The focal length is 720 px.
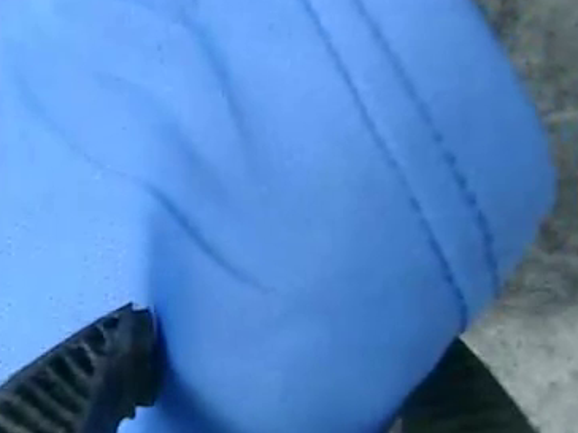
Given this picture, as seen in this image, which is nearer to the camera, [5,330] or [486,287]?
[486,287]

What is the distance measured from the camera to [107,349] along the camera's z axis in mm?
117

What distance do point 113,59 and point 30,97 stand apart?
2.2 cm

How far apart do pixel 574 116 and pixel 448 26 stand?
0.107 ft

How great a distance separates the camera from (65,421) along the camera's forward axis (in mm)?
98

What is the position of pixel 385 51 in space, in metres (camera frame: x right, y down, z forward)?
(0.013, -0.023, 0.105)

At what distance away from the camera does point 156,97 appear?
13.3cm

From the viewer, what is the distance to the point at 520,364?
0.133 metres

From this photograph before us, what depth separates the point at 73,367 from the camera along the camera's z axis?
110 millimetres

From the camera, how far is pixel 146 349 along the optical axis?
125mm

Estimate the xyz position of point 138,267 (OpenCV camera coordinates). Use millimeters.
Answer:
(-29, 10, 138)

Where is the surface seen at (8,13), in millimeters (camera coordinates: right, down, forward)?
(-57, -42, 144)

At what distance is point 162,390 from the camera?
0.128 metres

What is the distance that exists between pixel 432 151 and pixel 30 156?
84 mm

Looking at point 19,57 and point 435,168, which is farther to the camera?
point 19,57

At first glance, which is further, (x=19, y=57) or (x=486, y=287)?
(x=19, y=57)

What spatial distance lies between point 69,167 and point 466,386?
0.280 ft

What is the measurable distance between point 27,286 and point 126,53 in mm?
53

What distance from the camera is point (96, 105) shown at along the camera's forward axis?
0.456 ft

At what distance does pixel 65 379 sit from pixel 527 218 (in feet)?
0.236

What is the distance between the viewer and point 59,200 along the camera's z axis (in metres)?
0.144
